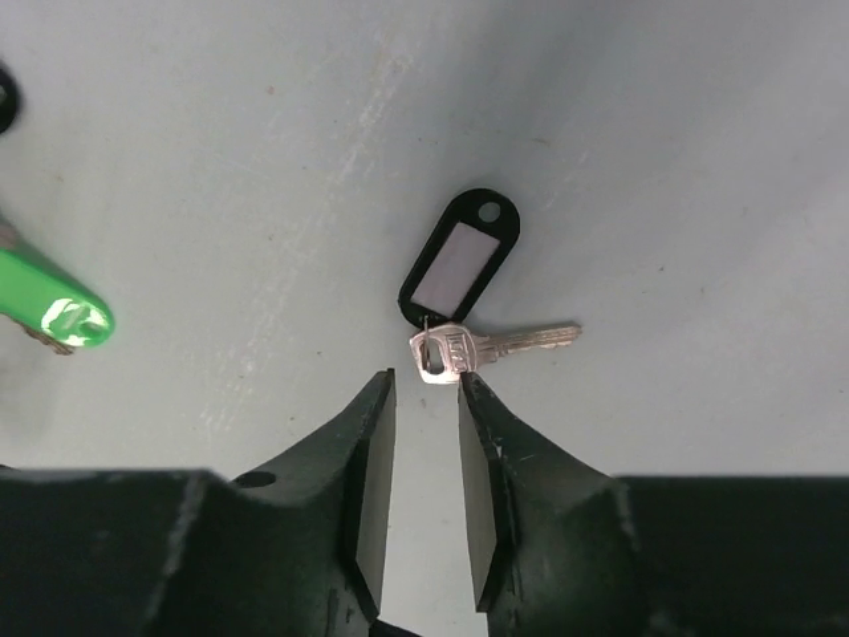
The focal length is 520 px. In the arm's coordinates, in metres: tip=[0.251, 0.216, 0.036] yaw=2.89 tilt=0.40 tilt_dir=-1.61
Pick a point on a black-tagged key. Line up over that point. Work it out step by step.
Black-tagged key: pixel (475, 232)
Where the gripper would land: (433, 343)
Offset right in the picture ≈ 0.013 m
Offset up in the picture ≈ 0.038 m
Picture right, in the arm's axes = (cos(yaw), sin(yaw)) = (cos(2.89), sin(2.89)) = (-0.969, 0.249)
Picture up, in the arm's axes = (-sin(yaw), cos(yaw)) = (-0.249, -0.969)
Move = offset right × picture right + offset up × picture up = 0.013 × (-0.969, 0.249) + 0.038 × (-0.249, -0.969) = (-0.022, -0.034) m
New position = tip + move = (0.251, 0.216) + (-0.022, -0.034) = (0.229, 0.182) m
Distance to move = √((-0.022)² + (-0.034)²) = 0.040 m
Already lined up (within 0.02 m)? 0.040 ≥ 0.02, so no
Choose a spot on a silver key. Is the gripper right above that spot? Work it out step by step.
Silver key: pixel (464, 351)
Where the gripper would land: (433, 343)
Offset right in the picture ≈ 0.011 m
Offset up in the picture ≈ -0.002 m
Picture right, in the arm's axes = (cos(yaw), sin(yaw)) = (cos(2.89), sin(2.89)) = (-0.969, 0.249)
Picture up, in the arm's axes = (-sin(yaw), cos(yaw)) = (-0.249, -0.969)
Move = offset right × picture right + offset up × picture up = 0.011 × (-0.969, 0.249) + (-0.002) × (-0.249, -0.969) = (-0.010, 0.005) m
New position = tip + move = (0.251, 0.216) + (-0.010, 0.005) = (0.241, 0.221) m
Distance to move = √((-0.010)² + 0.005²) = 0.011 m
Lined up (within 0.02 m)? 0.011 < 0.02, so yes
